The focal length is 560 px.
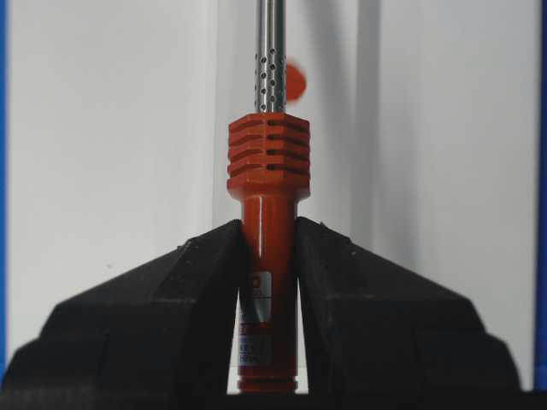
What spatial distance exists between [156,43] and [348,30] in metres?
0.081

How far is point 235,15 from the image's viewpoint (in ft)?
0.746

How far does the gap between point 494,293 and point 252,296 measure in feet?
0.439

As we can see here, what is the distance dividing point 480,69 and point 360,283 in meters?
0.180

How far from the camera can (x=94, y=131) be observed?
0.760ft

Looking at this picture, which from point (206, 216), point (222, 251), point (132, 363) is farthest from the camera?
point (206, 216)

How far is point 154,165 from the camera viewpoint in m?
0.232

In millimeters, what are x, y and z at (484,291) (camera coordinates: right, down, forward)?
(91, 33, 236)

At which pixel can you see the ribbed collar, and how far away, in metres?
(268, 159), 0.151 metres

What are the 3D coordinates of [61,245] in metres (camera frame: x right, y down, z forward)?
(-0.086, 0.014, 0.231)

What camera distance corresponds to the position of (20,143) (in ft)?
0.757

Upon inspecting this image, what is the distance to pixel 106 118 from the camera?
0.761 ft

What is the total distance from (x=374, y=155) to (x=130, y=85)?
107mm

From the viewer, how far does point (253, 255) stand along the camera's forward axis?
150 mm

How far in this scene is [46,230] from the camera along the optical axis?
0.757ft

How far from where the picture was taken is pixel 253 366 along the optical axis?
5.62 inches

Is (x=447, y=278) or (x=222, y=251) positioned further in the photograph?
(x=447, y=278)
